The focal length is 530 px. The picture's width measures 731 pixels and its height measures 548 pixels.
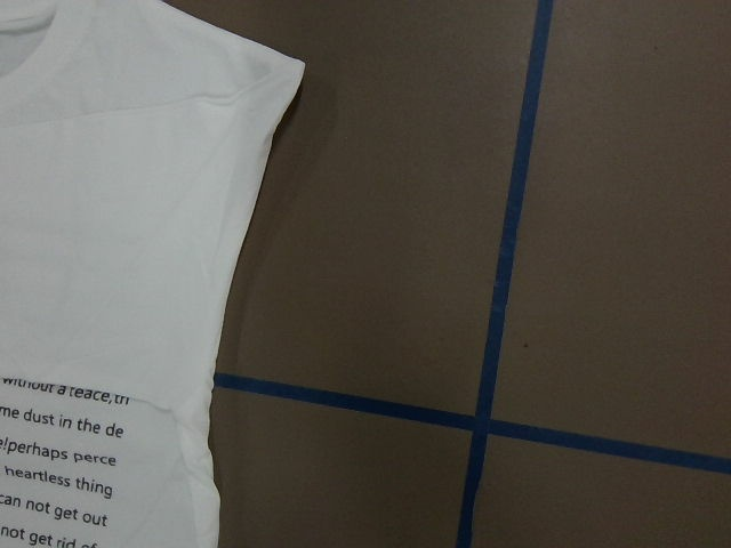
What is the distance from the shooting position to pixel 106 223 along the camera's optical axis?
0.386 meters

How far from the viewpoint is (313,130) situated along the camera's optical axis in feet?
1.227

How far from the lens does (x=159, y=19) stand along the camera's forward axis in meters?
0.390

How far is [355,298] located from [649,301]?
0.193 metres

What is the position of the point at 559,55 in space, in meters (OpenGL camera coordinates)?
(0.130, 0.147, -0.356)

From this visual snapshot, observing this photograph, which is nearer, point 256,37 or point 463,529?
point 463,529

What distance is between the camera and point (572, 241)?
13.81 inches

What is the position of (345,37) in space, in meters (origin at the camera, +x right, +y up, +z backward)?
(-0.015, 0.167, -0.374)

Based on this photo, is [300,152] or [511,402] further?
[300,152]

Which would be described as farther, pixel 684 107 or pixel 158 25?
pixel 158 25

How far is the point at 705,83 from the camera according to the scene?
345 millimetres

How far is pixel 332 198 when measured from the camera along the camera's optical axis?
1.214 feet

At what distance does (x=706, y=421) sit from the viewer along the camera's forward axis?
33.7 cm

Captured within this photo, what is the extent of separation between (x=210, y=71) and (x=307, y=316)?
0.629 ft

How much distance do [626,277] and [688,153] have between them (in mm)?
91

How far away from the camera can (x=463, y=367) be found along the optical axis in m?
0.355

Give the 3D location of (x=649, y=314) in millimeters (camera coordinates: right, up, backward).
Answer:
(184, -27, -343)

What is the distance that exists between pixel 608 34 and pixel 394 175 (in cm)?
17.0

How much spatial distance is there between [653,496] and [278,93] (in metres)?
0.367

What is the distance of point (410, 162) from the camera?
365 millimetres

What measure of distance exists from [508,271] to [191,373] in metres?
0.231
